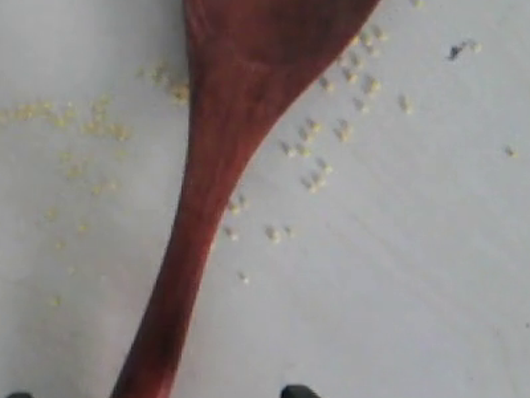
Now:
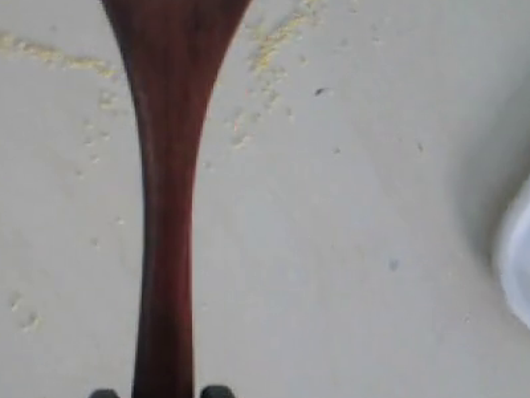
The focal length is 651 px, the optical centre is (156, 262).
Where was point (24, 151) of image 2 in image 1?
out of view
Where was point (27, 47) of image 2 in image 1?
out of view
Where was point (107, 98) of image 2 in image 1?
[70, 158]
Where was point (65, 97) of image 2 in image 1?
[3, 174]
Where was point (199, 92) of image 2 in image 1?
moved
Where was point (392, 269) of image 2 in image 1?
out of view
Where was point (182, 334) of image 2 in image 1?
moved
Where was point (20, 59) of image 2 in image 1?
out of view
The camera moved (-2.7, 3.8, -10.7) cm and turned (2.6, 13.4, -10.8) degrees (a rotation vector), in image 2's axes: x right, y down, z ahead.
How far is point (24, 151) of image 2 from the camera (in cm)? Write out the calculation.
In image 1: out of view, so can't triangulate
Estimated depth: about 23.2 cm
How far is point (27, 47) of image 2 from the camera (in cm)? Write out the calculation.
In image 1: out of view, so can't triangulate
Estimated depth: about 22.9 cm
